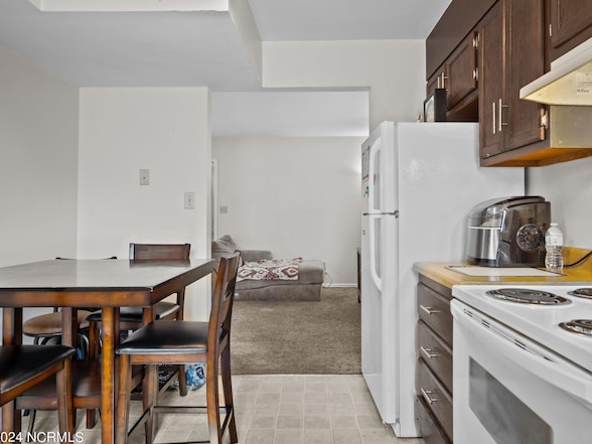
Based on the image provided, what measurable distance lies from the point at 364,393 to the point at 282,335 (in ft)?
4.61

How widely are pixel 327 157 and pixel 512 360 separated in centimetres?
604

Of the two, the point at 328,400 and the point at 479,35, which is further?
the point at 328,400

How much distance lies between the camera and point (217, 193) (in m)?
6.94

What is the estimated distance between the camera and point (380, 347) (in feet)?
7.27

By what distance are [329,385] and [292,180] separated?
4511 mm

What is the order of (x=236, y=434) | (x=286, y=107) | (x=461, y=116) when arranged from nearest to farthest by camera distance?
(x=236, y=434) → (x=461, y=116) → (x=286, y=107)

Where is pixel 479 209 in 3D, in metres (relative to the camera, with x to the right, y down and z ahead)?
(0.88, -0.06, 2.00)

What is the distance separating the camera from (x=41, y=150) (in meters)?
2.85

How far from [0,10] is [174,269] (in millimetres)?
1523

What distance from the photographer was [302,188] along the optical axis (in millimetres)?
6900

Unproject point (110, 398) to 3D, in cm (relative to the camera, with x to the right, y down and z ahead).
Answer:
(-68, 65, 156)

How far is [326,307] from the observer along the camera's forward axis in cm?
517

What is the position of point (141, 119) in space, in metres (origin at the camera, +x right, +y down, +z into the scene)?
(-1.20, -0.80, 3.30)

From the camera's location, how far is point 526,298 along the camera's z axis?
1203mm

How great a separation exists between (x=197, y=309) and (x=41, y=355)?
1845 mm

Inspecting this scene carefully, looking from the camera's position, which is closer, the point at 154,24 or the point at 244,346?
the point at 154,24

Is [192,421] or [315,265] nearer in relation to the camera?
[192,421]

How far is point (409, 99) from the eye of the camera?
311 centimetres

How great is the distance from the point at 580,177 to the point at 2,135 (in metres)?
3.02

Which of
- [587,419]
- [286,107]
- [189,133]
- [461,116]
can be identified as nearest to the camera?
[587,419]

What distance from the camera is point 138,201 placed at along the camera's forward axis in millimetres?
3323

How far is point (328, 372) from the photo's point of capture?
9.81 feet
